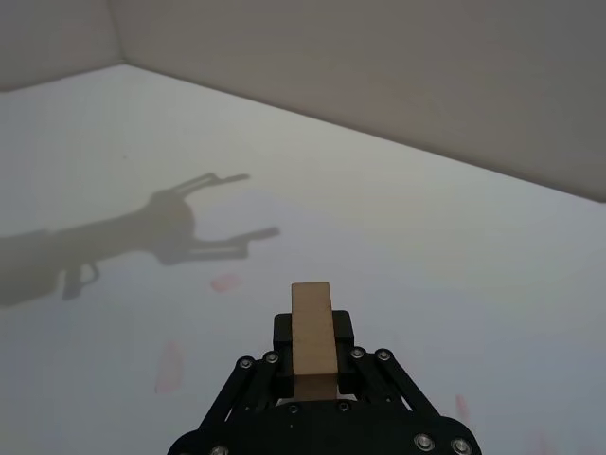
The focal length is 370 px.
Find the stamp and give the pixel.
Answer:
[312, 336]

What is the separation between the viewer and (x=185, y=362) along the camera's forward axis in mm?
207

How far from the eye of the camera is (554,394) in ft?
0.63

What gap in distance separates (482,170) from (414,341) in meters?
0.21

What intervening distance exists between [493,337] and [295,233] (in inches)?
5.80

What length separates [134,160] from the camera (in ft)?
1.22

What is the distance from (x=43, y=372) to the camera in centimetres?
20.4

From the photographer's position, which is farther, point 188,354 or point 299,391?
point 188,354

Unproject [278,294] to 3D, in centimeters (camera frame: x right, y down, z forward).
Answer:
(-1.7, 4.3, 24.0)

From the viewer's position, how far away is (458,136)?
36.3cm

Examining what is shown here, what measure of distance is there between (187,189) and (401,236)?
0.19 m

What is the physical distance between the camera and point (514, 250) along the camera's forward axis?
0.870 ft

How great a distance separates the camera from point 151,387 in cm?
19.7

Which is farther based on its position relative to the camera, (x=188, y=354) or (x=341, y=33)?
(x=341, y=33)

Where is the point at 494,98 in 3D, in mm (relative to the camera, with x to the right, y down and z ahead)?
(168, -114, 326)

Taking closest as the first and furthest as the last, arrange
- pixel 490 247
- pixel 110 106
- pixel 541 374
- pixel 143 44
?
pixel 541 374 < pixel 490 247 < pixel 110 106 < pixel 143 44

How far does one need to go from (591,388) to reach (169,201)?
1.026 ft

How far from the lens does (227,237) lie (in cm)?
28.1
